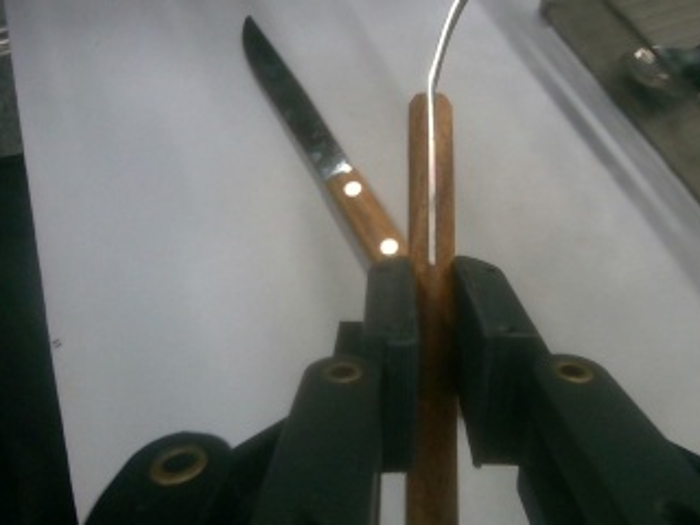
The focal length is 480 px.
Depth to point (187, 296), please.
16.9 centimeters
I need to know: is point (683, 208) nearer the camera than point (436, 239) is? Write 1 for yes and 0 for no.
0
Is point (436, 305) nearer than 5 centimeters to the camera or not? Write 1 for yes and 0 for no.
0
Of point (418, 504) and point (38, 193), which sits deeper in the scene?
point (38, 193)
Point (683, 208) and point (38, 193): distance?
25.3 centimeters
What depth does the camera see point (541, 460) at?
6.3 centimeters
